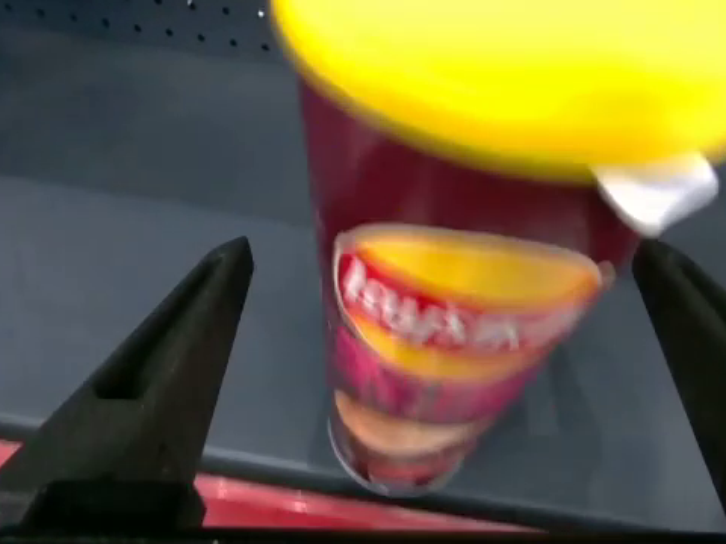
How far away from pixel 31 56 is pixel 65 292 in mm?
230

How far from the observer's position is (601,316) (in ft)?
0.897

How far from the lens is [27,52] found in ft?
1.310

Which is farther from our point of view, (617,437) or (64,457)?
(617,437)

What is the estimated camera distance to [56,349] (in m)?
0.255

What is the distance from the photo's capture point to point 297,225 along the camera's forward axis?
0.307 metres

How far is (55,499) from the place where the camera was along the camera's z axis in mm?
64

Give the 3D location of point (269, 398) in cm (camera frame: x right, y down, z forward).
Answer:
(-4.3, 6.0, 24.2)

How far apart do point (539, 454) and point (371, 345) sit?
0.164 m

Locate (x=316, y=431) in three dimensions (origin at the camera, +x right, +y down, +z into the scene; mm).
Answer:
(-20, 74, 233)

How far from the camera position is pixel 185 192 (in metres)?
0.320

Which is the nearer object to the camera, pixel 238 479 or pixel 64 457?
pixel 64 457

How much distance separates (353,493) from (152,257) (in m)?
0.170

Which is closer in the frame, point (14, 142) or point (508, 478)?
point (508, 478)

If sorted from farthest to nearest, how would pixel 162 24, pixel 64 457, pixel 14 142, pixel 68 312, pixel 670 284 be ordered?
pixel 162 24 > pixel 14 142 > pixel 68 312 > pixel 670 284 > pixel 64 457

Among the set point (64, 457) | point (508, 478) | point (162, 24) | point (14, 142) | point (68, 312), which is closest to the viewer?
point (64, 457)

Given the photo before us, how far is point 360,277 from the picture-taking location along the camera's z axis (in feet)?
0.293

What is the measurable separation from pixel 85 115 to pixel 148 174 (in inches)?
3.08

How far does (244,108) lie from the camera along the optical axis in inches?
14.58

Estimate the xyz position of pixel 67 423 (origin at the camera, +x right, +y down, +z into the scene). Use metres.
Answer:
(-0.042, 0.022, 0.075)

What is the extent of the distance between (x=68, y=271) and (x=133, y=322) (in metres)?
0.052

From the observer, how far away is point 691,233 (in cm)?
31.6
